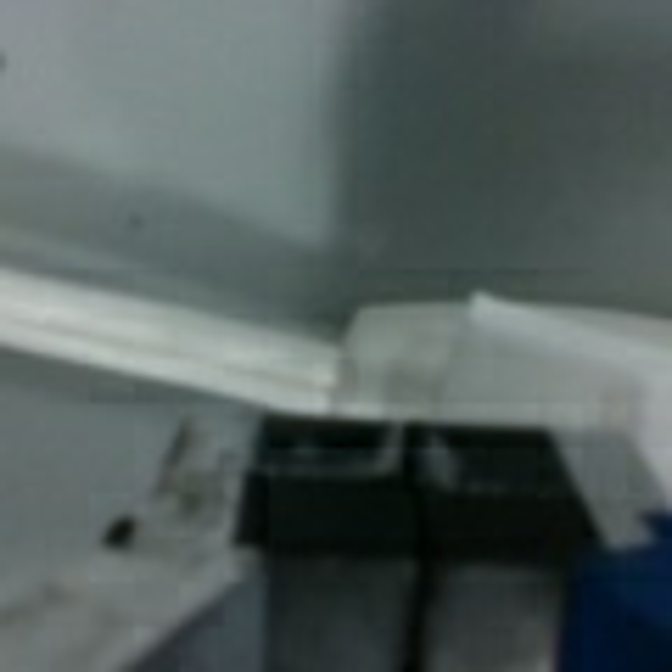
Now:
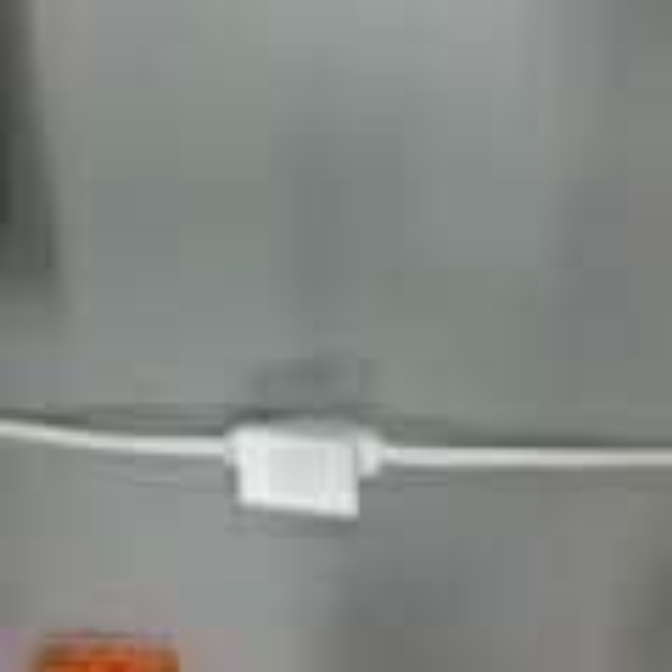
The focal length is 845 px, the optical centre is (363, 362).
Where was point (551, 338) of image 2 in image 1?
out of view
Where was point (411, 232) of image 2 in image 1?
out of view
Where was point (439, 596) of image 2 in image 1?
out of view
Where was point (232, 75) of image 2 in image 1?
out of view
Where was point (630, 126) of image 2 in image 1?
out of view
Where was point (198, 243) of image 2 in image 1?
out of view
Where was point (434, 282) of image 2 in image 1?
out of view
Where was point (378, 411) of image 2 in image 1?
out of view
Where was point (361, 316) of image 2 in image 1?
out of view
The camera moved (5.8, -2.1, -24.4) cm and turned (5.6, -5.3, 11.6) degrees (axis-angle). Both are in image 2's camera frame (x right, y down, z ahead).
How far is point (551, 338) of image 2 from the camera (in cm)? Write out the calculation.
Match in image 1: out of view, so can't triangulate
Depth by eye ≈ 30.8 cm
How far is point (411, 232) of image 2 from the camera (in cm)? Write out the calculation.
Match in image 1: out of view, so can't triangulate
Depth by eye ≈ 29.6 cm
